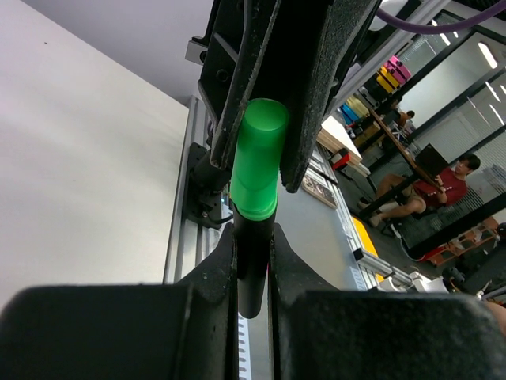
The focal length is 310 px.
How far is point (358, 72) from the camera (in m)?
0.73
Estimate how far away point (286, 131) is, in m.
0.09
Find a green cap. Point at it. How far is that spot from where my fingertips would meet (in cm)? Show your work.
Where the fingertips would meet: at (254, 229), depth ≈ 14.9 cm
Green cap: at (261, 138), depth ≈ 9.0 cm
Forward = object depth − fingertip depth = 9.0 − 14.9 = -5.9 cm
Right of the fingertips ≈ 0.3 cm
Down from the fingertips ≈ -3.4 cm
Straight-line distance = √(forward² + right² + down²) = √((-5.9)² + 0.3² + (-3.4)²) = 6.8 cm
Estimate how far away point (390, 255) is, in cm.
337.5
